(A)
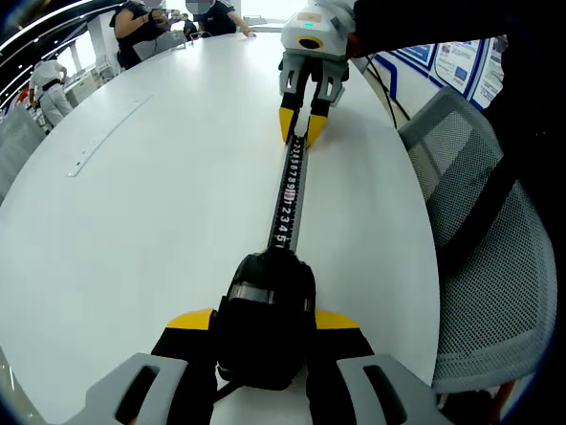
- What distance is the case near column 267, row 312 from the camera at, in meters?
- 0.073 m.
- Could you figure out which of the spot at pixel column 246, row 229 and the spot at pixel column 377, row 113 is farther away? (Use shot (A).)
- The spot at pixel column 377, row 113.
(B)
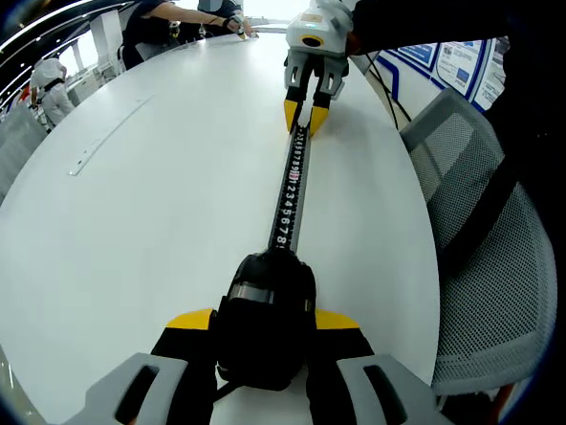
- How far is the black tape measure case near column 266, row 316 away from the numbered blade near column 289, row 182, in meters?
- 0.170 m.
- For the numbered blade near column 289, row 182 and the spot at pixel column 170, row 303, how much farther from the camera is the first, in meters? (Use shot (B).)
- 0.078 m.
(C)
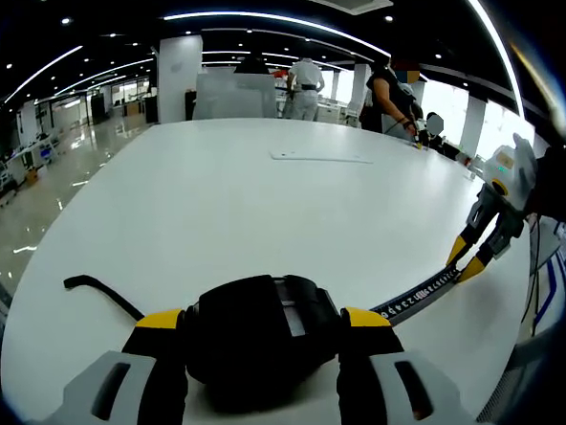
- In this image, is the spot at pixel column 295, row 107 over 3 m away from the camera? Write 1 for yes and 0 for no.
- 0
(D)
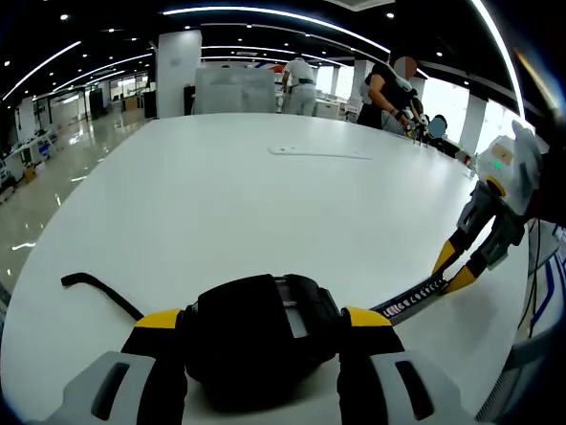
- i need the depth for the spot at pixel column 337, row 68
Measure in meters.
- 5.297 m.
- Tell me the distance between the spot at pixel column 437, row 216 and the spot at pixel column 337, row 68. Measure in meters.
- 7.053 m.
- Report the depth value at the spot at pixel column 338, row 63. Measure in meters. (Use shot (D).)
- 5.247 m.
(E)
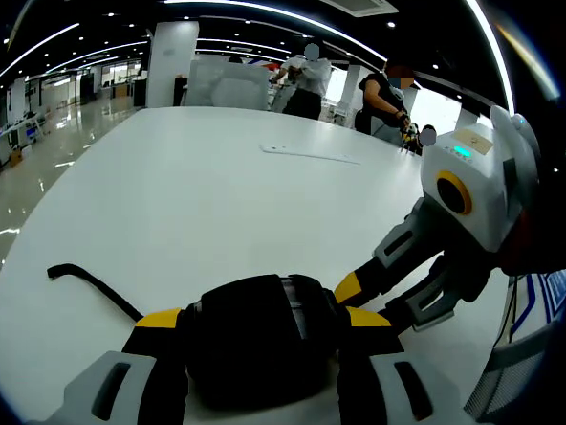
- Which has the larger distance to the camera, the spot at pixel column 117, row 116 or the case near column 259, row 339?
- The spot at pixel column 117, row 116.
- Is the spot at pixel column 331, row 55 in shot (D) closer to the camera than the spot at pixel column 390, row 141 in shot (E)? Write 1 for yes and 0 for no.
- 0
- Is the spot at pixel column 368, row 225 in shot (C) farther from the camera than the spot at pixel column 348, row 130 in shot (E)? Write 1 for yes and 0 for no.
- 0
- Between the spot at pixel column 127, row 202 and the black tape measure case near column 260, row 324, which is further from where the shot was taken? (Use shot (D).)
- The spot at pixel column 127, row 202.
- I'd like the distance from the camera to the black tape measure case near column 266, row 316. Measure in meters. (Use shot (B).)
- 0.075 m.
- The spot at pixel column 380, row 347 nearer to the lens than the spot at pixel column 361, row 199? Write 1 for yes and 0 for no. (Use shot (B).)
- 1
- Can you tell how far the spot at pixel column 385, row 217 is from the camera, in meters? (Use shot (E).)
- 0.349 m.
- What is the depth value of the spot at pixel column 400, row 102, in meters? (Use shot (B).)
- 2.231 m.
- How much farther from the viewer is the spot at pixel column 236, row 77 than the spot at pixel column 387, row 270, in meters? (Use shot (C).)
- 0.724 m.
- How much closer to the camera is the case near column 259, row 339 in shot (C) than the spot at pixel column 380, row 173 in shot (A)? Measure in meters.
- 0.195 m.
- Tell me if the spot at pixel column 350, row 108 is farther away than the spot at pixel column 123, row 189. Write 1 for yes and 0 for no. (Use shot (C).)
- 1
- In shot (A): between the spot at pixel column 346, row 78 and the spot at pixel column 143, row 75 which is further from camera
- The spot at pixel column 143, row 75.
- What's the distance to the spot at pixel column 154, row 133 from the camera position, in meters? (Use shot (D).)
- 0.575 m.
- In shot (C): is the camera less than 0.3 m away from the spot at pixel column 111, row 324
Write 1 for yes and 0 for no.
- 1
